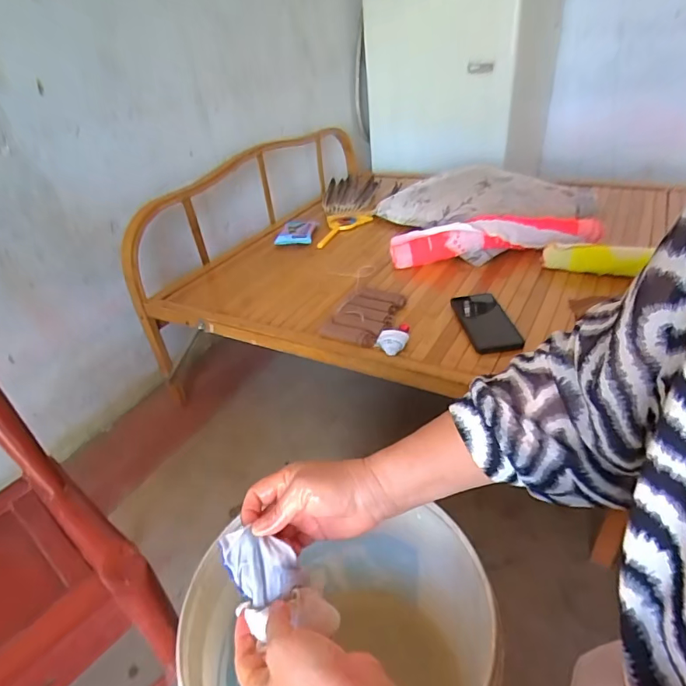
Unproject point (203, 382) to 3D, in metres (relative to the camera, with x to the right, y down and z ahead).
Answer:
(-0.370, 0.104, 1.236)

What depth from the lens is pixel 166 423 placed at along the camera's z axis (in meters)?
1.16

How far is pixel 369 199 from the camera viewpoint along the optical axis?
140.2 centimetres

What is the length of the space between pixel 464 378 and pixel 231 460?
0.57 m

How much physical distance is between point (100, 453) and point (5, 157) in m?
0.63

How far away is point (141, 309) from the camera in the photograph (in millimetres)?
1017

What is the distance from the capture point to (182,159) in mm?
1251

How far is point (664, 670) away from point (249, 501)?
30.9cm

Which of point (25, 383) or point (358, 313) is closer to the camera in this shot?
point (358, 313)

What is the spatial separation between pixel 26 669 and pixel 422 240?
36.09 inches

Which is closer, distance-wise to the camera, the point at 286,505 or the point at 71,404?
the point at 286,505

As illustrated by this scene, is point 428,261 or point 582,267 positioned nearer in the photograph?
point 582,267

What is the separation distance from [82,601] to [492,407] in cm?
46.6

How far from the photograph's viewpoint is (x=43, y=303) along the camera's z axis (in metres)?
0.93

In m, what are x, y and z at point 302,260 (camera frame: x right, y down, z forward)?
(-0.098, -0.198, 1.116)

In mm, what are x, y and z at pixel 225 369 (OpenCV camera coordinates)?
(-315, 70, 1249)

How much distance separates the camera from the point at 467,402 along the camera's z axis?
0.40 m

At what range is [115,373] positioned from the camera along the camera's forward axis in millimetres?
1090

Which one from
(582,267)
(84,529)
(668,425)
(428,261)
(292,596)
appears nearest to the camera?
(668,425)

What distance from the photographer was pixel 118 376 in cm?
109.6

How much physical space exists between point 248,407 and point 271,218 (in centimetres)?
58.4

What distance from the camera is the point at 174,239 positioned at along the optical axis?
1.12 meters

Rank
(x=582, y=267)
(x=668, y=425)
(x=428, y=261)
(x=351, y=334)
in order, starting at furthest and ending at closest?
(x=428, y=261), (x=582, y=267), (x=351, y=334), (x=668, y=425)
